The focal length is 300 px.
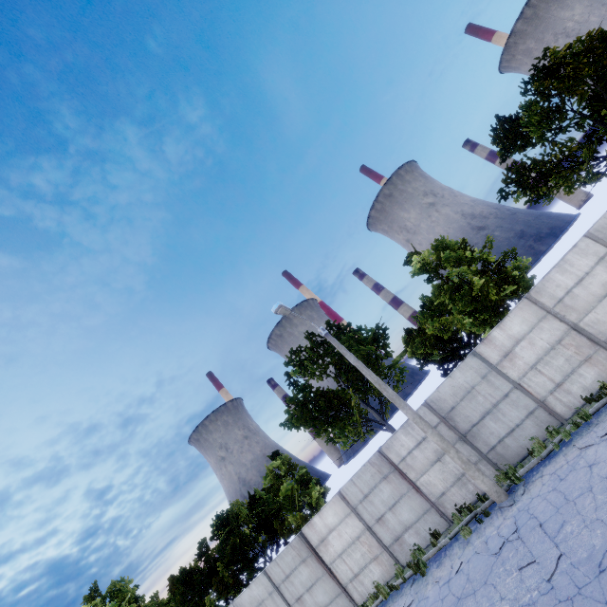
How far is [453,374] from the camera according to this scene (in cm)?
1247

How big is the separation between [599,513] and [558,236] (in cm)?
8036

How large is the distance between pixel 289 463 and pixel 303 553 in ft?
24.6

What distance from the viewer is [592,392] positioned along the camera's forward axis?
10.7 m

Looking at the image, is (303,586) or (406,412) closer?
(406,412)

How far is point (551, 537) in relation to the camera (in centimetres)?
757

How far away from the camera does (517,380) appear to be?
11.6 meters

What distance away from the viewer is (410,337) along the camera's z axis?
18734mm

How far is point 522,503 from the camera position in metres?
9.51

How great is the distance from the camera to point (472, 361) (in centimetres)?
1223

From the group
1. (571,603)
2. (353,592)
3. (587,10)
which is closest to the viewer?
(571,603)

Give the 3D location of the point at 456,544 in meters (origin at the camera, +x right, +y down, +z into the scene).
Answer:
(5.43, 8.55, 10.75)

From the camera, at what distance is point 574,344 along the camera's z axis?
36.0 feet

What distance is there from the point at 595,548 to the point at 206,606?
73.0 feet

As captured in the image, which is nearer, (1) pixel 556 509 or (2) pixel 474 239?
(1) pixel 556 509

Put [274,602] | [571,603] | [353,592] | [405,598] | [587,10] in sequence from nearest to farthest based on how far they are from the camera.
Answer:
[571,603]
[405,598]
[353,592]
[274,602]
[587,10]

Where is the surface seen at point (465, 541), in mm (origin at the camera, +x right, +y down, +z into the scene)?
(5590, 8213, 10492)

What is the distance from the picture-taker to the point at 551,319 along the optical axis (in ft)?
37.1

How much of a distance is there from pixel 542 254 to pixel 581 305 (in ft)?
233

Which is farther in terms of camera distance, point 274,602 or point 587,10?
point 587,10

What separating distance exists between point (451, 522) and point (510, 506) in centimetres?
312

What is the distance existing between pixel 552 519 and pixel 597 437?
2874 millimetres

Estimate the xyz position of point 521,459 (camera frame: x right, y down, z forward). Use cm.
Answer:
(811, 582, 1131)
